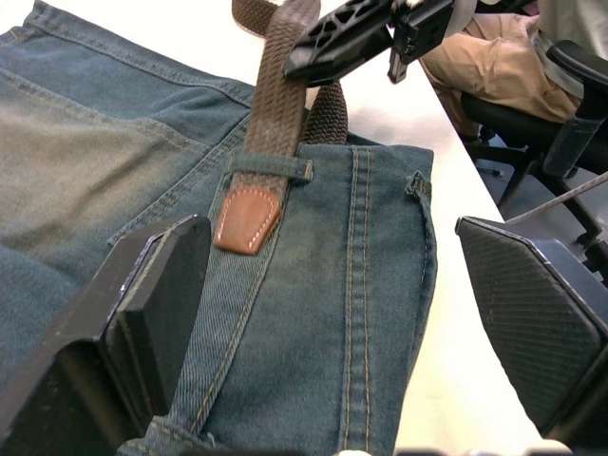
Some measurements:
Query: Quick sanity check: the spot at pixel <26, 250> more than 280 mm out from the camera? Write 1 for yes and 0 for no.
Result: 0
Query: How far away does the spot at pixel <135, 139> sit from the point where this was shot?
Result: ~24.5 cm
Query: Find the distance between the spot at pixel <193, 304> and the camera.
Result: ~8.5 cm
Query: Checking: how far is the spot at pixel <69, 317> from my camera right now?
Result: ~5.8 cm
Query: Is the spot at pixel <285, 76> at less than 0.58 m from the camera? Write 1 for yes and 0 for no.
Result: 1
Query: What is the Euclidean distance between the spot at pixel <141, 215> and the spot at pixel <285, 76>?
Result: ~12.2 cm
